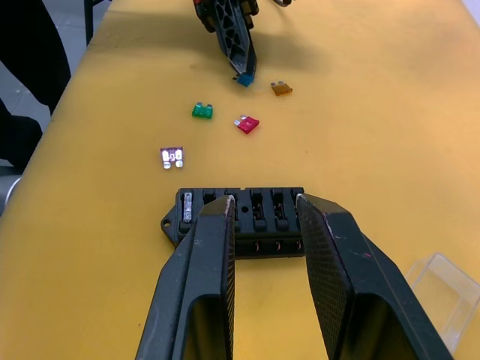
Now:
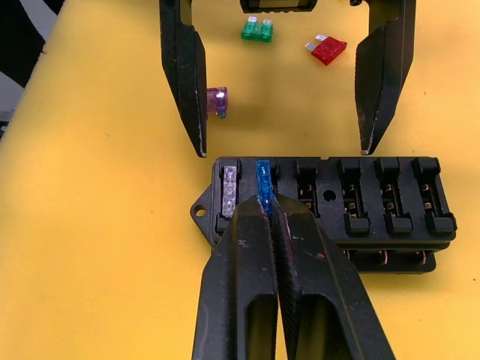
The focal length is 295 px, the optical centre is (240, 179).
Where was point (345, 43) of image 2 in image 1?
[258, 121]
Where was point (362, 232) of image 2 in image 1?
[262, 228]
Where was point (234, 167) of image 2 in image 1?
[190, 193]
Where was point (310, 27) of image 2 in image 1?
[236, 110]
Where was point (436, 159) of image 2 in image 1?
[302, 188]
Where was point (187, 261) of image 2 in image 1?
[158, 256]
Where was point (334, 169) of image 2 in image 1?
[248, 194]
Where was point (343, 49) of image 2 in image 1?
[257, 125]
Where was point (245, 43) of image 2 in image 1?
[194, 119]
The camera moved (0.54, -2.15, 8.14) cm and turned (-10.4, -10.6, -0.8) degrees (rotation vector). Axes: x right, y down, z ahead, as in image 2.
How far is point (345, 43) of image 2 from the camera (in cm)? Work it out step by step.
Match in image 1: (258, 121)
Lens distortion: small
Without the rotation = (258, 121) rotated by (10.4, 10.6, 0.8) degrees = (318, 60)
Disparity in x = 318 − 345 = -27 px
Pixels from centre = 318 − 240 = 78 px
Depth = (focal length × move right − pixels from centre × move ahead) / disparity = (295 × 0.54 − 78 × 8.14) / (-27) = (159.3 − 634.92) / (-27) = -475.62 / (-27) = 17.6 cm
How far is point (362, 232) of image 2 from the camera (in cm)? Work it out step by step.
Match in image 1: (262, 228)
Lens distortion: small
Without the rotation = (262, 228) rotated by (10.4, 10.6, 0.8) degrees = (317, 175)
Disparity in y = 175 − 232 = -57 px
Pixels from centre = 175 − 179 = -4 px
Depth = (focal length × move down − pixels from centre × move ahead) / disparity = (295 × (-2.15) − (-4) × 8.14) / (-57) = (-634.25 − (-32.56)) / (-57) = -601.69 / (-57) = 10.6 cm
